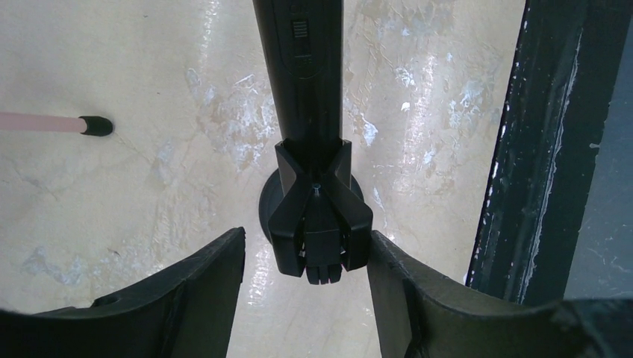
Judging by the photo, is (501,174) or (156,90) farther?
(501,174)

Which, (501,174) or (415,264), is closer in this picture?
(415,264)

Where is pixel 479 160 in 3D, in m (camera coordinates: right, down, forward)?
(0.173, -0.023, 0.350)

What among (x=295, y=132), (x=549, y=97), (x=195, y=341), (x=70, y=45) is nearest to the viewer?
(x=195, y=341)

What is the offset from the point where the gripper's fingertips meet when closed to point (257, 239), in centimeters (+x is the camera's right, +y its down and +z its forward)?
(-6.0, 3.7, 19.1)

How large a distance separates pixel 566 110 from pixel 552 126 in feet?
0.073

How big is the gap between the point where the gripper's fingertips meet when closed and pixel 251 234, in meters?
0.204

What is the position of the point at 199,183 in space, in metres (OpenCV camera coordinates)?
(-0.126, 0.001, 0.331)

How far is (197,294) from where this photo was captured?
8.9cm

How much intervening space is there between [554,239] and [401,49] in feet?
0.886

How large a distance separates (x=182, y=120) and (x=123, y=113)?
59 millimetres

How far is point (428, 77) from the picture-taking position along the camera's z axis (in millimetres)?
340

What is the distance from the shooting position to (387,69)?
336 millimetres

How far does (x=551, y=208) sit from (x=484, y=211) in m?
0.075

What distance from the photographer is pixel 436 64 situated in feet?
1.114

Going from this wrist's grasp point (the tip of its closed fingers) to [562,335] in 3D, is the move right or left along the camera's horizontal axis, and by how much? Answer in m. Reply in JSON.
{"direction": "right", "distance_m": 0.034}

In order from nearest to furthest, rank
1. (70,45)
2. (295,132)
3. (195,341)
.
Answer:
(195,341)
(295,132)
(70,45)

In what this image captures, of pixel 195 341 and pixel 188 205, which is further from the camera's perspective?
pixel 188 205

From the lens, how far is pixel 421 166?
0.346m

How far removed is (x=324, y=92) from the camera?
0.138 meters

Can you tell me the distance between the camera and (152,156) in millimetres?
326

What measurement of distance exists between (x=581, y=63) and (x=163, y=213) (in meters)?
0.474

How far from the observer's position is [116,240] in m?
0.330

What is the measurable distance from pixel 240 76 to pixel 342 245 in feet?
0.837

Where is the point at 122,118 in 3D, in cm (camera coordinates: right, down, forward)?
(-20.1, -6.4, 32.2)

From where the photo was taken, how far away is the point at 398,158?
13.53 inches

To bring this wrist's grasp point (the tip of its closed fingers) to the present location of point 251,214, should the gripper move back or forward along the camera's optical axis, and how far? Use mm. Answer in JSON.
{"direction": "forward", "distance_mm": 189}
